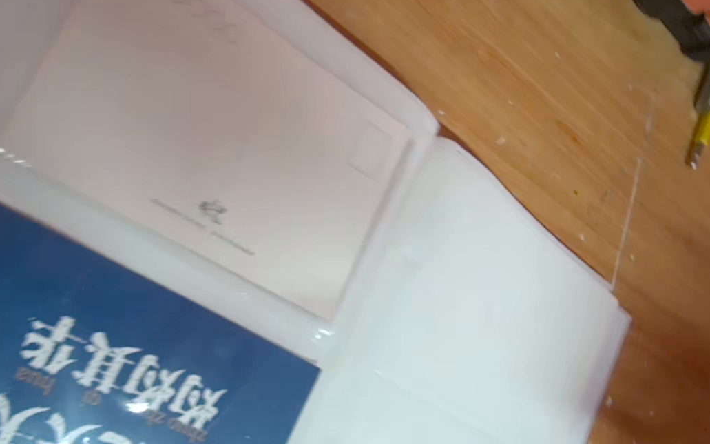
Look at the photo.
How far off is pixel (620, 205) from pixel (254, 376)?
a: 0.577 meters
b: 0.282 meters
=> b: 0.282 meters
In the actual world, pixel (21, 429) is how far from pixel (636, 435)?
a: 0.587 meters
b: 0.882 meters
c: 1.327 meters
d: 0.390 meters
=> d: 0.390 meters
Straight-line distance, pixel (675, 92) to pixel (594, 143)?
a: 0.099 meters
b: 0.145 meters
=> a: 0.099 meters
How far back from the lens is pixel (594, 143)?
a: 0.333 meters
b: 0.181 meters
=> a: 0.333 meters
